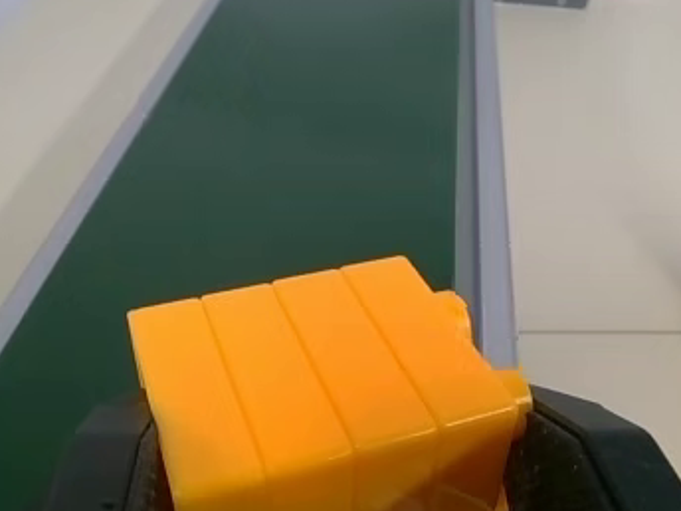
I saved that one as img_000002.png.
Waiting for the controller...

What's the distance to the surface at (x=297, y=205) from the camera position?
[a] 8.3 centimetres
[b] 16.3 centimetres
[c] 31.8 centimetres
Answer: b
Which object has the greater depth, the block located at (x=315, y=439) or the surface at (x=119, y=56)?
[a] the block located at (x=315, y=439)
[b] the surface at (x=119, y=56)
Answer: b
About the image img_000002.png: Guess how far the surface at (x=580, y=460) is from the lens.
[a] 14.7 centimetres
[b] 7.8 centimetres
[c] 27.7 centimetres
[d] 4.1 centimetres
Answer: b
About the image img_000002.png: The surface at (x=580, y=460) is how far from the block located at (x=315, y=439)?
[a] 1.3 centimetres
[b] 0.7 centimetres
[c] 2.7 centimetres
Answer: c
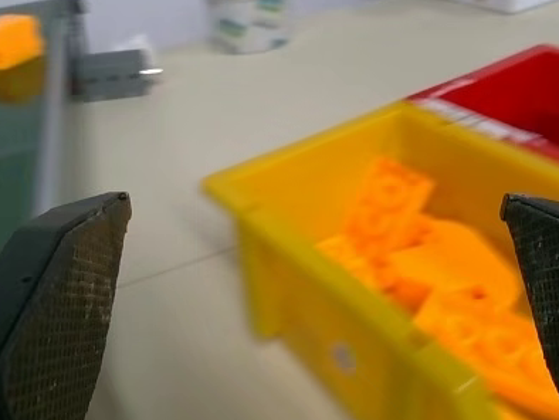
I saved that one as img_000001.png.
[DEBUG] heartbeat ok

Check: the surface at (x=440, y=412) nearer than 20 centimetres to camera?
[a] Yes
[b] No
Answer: a
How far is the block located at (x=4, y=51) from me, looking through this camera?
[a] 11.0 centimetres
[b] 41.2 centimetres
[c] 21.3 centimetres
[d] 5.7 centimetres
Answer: b
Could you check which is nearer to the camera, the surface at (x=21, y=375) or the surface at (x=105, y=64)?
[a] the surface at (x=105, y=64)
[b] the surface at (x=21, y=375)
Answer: b
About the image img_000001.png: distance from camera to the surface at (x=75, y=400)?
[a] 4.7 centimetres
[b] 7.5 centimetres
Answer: b
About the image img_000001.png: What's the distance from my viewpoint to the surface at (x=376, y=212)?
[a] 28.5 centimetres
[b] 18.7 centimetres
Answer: a
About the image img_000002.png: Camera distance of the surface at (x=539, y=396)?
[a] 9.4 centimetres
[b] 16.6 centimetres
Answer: a
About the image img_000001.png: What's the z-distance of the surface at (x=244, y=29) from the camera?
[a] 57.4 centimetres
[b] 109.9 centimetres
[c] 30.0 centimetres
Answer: a
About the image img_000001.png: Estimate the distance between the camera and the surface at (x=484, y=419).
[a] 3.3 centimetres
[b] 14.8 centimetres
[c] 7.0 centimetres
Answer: b
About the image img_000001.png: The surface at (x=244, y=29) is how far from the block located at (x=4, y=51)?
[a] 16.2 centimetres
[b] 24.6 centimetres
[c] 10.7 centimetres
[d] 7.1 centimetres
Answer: b
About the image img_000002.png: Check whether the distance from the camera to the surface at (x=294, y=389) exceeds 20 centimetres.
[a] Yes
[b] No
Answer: b
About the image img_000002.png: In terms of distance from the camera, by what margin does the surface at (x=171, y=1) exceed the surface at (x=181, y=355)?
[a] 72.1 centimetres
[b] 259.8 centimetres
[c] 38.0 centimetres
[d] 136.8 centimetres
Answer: c
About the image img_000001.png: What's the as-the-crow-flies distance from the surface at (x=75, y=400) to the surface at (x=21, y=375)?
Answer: 1.5 centimetres
